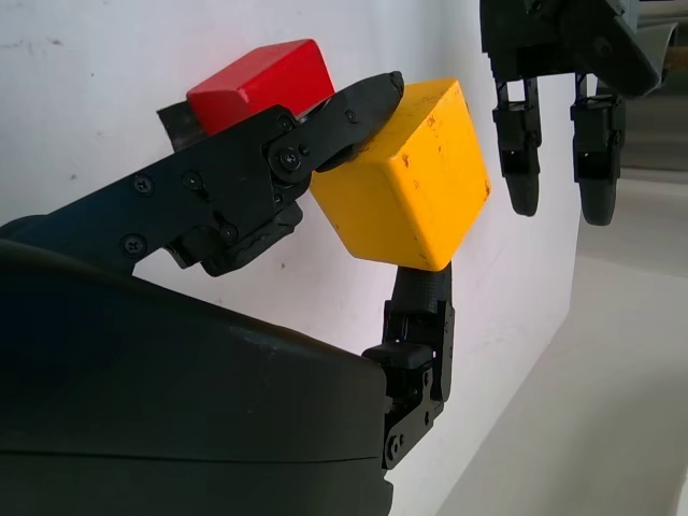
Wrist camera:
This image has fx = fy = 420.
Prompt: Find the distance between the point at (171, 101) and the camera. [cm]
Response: The point at (171, 101) sits about 19.3 cm away.

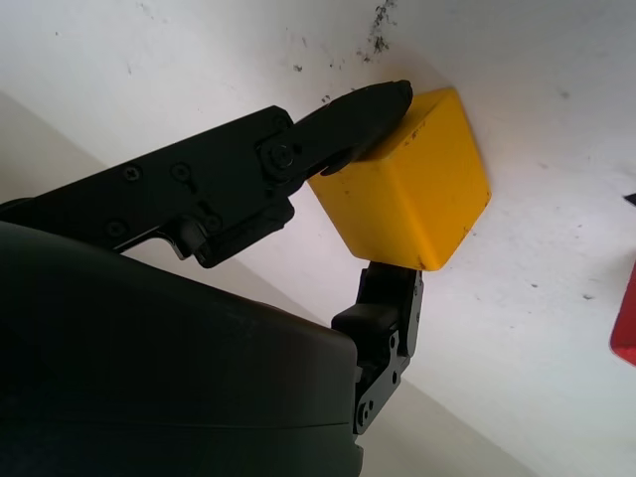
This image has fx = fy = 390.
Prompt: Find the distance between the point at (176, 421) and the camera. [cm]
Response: The point at (176, 421) sits about 5.9 cm away.

